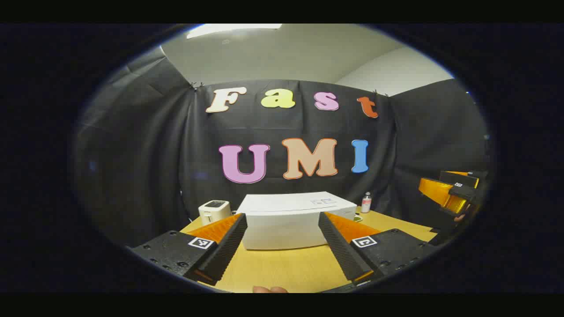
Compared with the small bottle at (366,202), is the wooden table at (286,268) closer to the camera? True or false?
True

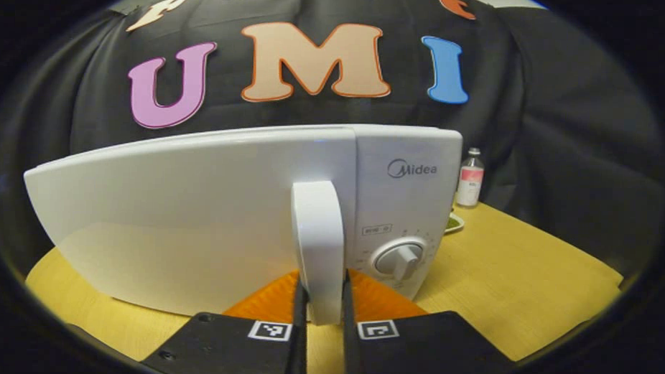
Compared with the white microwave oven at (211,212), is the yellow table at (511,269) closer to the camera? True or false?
False

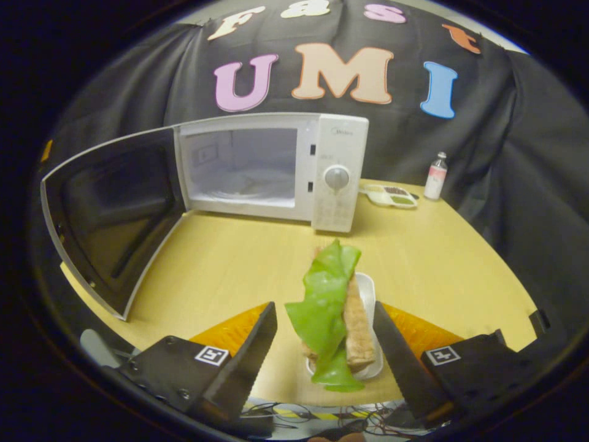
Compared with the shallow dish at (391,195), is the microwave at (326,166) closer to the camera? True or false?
True

